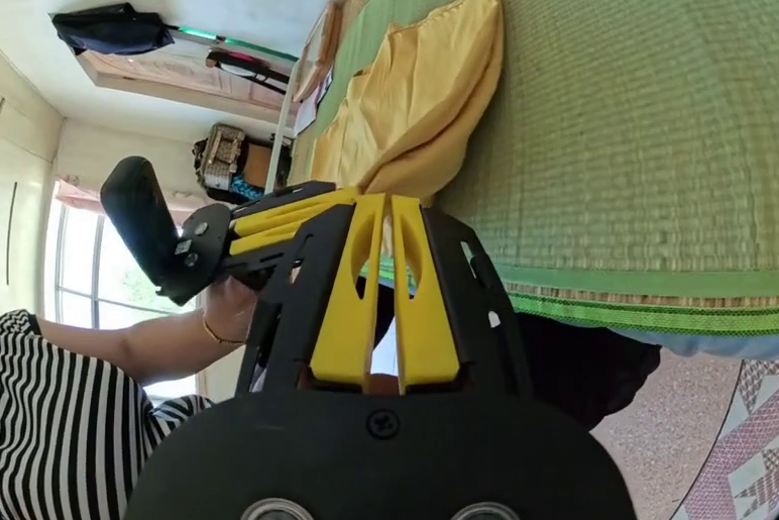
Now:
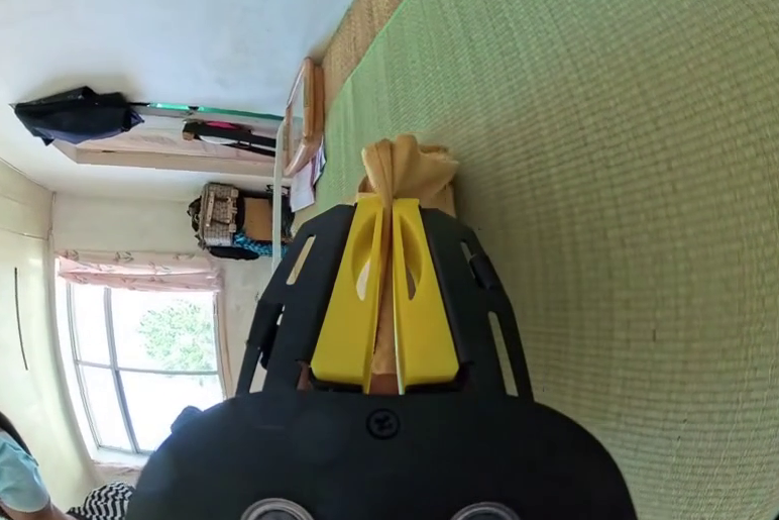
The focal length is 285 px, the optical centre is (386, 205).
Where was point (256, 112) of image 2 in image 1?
[276, 50]
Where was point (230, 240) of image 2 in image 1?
[228, 182]
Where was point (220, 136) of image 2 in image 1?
[240, 67]
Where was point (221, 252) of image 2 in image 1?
[217, 195]
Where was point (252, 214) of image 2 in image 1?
[253, 159]
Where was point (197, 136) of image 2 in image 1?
[218, 64]
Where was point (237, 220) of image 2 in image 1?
[239, 161]
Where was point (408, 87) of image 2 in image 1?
[403, 0]
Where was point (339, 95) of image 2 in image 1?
[352, 25]
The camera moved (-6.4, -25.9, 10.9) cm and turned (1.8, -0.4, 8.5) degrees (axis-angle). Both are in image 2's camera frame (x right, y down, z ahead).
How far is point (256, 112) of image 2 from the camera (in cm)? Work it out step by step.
Same point in image 1: (276, 50)
Lens distortion: too large to triangulate
Depth by eye ~ 139.7 cm
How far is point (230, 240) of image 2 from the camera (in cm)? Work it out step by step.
Same point in image 1: (228, 182)
Lens distortion: too large to triangulate
Depth by eye ~ 247.3 cm
